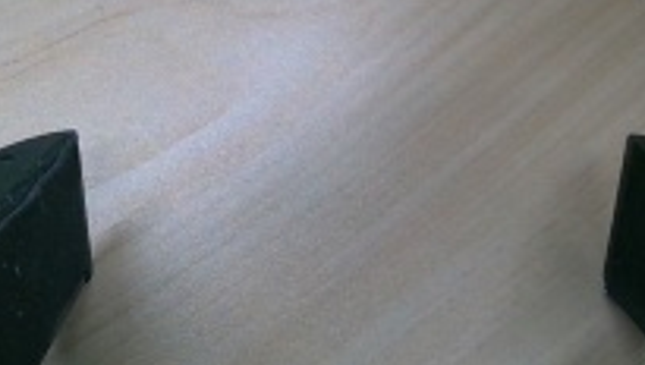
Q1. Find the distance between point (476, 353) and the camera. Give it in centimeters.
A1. 10.9 cm

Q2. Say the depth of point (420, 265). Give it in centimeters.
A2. 11.4 cm

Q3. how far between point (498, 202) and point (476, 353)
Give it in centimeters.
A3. 2.7 cm

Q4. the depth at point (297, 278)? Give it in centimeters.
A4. 11.2 cm

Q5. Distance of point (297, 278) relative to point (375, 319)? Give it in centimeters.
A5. 1.4 cm

